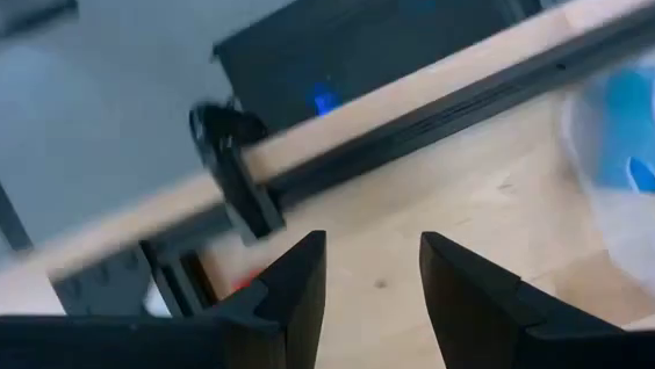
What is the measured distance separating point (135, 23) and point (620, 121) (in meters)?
0.843

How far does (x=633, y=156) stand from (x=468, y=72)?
0.092m

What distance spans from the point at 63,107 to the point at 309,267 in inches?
36.30

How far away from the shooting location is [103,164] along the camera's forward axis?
79.5cm

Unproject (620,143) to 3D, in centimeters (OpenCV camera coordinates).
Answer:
(15.1, -2.1, 19.2)

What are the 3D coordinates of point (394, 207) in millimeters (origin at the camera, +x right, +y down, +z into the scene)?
(39, 13, 220)

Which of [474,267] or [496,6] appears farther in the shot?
[496,6]

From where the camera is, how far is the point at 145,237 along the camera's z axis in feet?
0.687

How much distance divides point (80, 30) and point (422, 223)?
868 millimetres

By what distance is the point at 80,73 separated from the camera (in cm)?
78.2

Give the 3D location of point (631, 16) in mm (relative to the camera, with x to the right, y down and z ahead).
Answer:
(149, -83, 183)

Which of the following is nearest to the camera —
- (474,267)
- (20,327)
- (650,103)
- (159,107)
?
(20,327)

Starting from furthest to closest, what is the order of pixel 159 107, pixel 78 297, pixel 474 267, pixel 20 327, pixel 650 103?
pixel 159 107
pixel 78 297
pixel 650 103
pixel 474 267
pixel 20 327

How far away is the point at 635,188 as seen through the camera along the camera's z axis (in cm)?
18.8

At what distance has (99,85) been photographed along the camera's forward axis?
2.557ft

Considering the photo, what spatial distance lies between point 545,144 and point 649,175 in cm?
4.9

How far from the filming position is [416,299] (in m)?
0.225

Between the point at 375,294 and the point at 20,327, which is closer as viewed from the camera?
the point at 20,327

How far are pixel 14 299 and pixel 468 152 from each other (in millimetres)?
303

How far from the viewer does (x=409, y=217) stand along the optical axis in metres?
0.220

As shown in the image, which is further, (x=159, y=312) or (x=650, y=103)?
(x=159, y=312)

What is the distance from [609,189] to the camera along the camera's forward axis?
0.686 feet

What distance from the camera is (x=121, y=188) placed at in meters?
0.800
